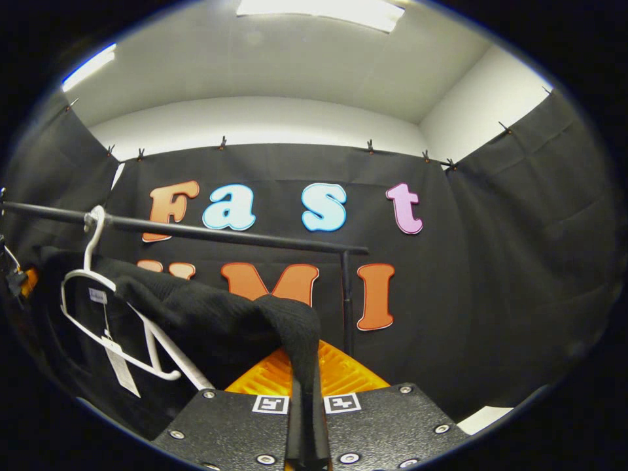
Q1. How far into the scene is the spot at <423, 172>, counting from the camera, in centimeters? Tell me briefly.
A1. Somewhere near 106.8 cm.

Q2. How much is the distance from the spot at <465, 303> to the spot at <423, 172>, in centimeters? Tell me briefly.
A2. I get 87.1 cm.

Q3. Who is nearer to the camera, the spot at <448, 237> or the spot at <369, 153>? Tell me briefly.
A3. The spot at <448, 237>.

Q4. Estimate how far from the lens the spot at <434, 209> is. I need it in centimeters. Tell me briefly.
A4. The depth is 97.4 cm.

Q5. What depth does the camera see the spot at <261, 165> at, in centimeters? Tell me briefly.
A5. 96.2 cm from the camera.

